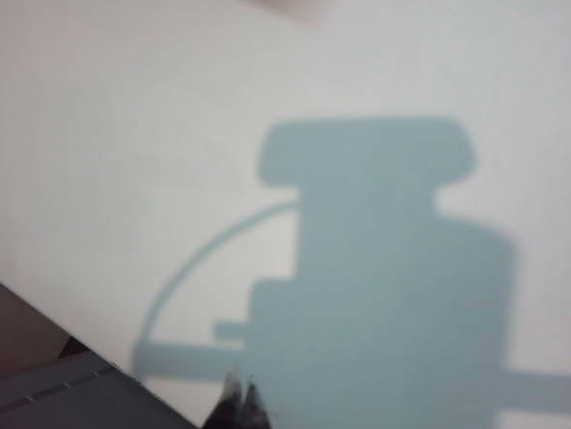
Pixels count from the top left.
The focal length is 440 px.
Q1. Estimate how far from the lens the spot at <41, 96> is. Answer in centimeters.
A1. 21.6cm

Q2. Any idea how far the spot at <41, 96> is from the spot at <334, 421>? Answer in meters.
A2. 0.201m

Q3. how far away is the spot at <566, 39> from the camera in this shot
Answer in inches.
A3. 6.7in

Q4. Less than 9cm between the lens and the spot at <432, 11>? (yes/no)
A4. no

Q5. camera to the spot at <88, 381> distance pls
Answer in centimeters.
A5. 59.4cm

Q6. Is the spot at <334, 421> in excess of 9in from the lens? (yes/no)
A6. no

